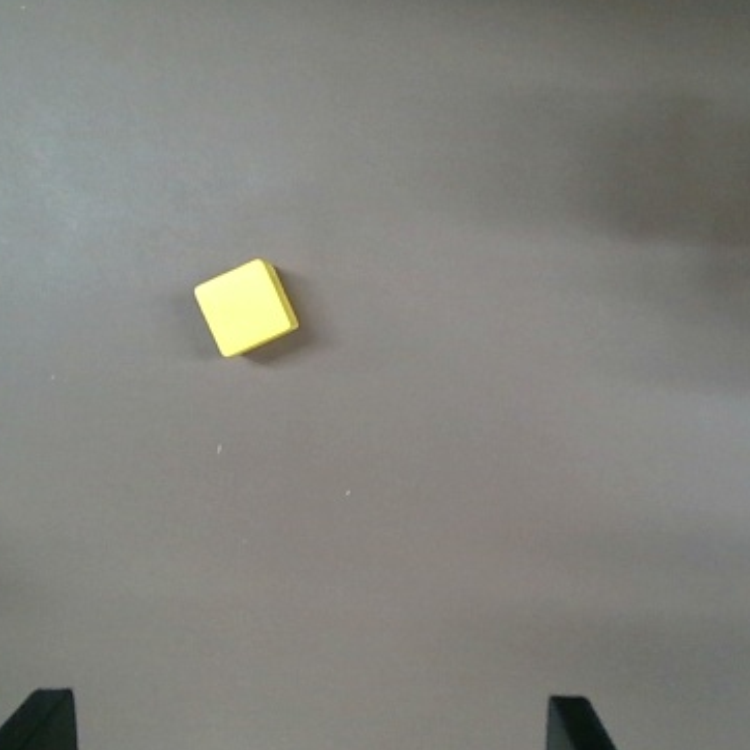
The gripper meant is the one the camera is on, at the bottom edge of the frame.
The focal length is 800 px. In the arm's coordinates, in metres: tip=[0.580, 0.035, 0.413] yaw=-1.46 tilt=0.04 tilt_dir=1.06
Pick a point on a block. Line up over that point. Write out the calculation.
Block: pixel (245, 301)
Where the gripper would land: (370, 453)
Offset right in the image ≈ -0.078 m
Offset up in the image ≈ 0.107 m
Image right, in the arm's axes = (cos(yaw), sin(yaw)) = (cos(-1.46), sin(-1.46)) = (0.111, -0.994)
Image up, in the arm's axes = (-sin(yaw), cos(yaw)) = (0.994, 0.111)
Move = offset right × image right + offset up × image up = -0.078 × (0.111, -0.994) + 0.107 × (0.994, 0.111) = (0.098, 0.089) m
New position = tip + move = (0.580, 0.035) + (0.098, 0.089) = (0.678, 0.124) m
Length of the move = √(0.098² + 0.089²) = 0.132 m
Lined up to begin with (within 0.02 m)? 0.132 ≥ 0.02, so no
